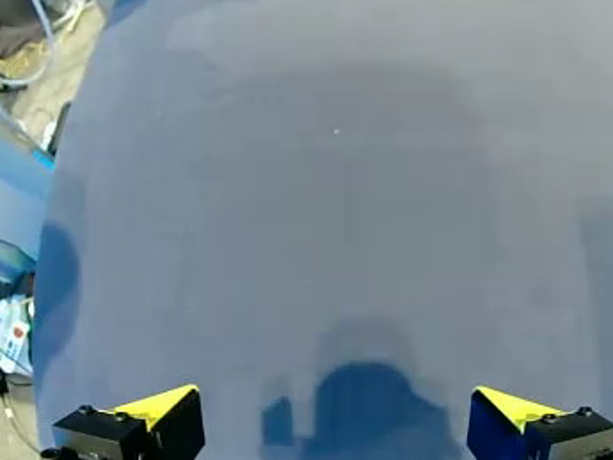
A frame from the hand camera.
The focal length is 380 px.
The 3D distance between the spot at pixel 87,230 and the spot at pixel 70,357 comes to 4.7 inches.
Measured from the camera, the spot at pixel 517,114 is 10.9 inches away.
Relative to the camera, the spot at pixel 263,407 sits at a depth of 9.4 inches.
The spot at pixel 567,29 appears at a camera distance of 11.9 inches.
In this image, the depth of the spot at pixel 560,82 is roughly 11.1 inches.
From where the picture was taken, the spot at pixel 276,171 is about 11.6 inches away.
